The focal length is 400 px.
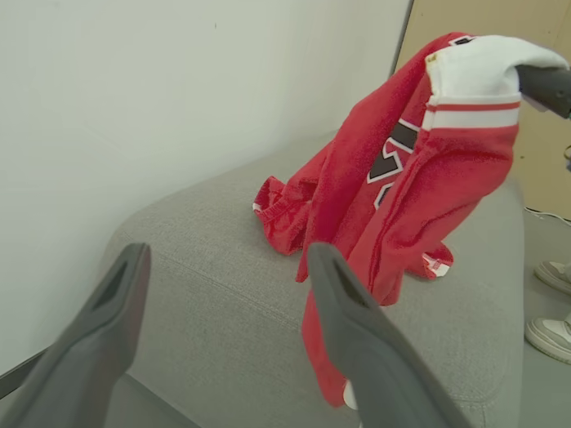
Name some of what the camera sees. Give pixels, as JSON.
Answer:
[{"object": "wood-coloured panel", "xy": [533, 33]}]

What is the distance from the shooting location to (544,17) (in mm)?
1691

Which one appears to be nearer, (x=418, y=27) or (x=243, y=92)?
(x=243, y=92)

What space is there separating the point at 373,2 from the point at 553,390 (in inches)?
48.80

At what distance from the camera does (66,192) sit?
58.3 cm

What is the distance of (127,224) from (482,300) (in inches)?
18.88

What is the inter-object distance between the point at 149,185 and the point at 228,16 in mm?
355

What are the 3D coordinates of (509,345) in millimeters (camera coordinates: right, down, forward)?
(251, 148, 469)

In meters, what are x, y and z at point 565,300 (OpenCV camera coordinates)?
(0.798, 0.250, 1.203)

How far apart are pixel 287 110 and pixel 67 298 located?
2.435 feet

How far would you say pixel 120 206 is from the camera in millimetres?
698

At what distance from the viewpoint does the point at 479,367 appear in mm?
422

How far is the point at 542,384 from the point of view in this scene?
0.922m

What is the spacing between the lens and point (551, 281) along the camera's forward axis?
4.163 feet

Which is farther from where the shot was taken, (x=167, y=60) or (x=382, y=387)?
(x=167, y=60)

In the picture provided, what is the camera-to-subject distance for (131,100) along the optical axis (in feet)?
2.046

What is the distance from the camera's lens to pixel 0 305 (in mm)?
554

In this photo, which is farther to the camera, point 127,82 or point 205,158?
point 205,158
